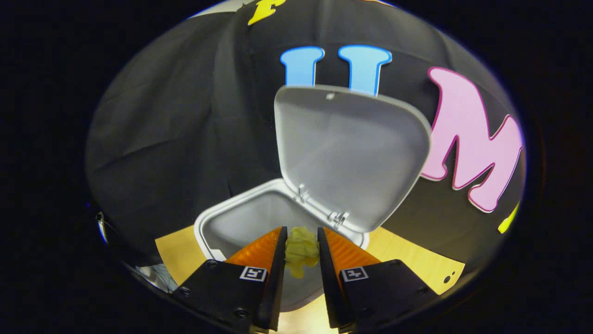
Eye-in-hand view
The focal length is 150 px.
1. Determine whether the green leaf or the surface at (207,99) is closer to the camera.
I don't see any green leaf in this image.
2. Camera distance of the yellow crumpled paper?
Relative to the camera, the yellow crumpled paper sits at a depth of 11.0 centimeters.
